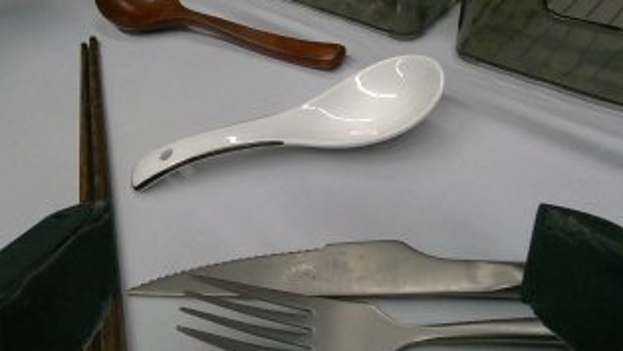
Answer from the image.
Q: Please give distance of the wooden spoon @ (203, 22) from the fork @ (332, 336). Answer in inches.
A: 7.7
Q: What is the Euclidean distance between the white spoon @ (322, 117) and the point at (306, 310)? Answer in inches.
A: 3.2
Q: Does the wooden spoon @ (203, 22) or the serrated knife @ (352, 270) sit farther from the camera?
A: wooden spoon
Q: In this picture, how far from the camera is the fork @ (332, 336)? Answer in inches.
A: 5.1
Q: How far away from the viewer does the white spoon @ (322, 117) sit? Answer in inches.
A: 7.1
